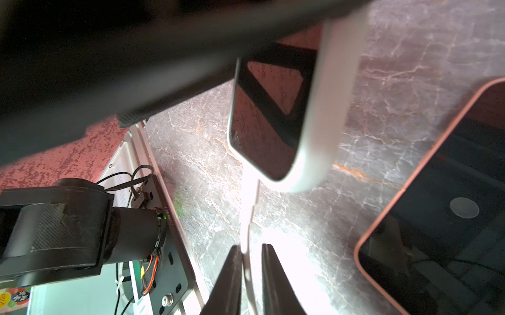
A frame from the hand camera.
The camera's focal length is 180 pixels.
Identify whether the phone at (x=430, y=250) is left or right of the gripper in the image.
right

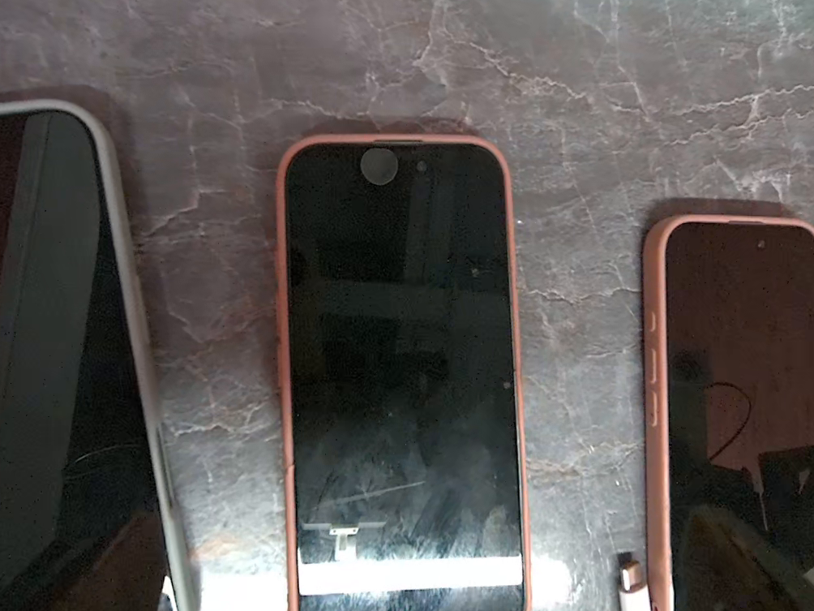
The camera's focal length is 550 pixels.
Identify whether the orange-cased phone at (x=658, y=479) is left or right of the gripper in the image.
right

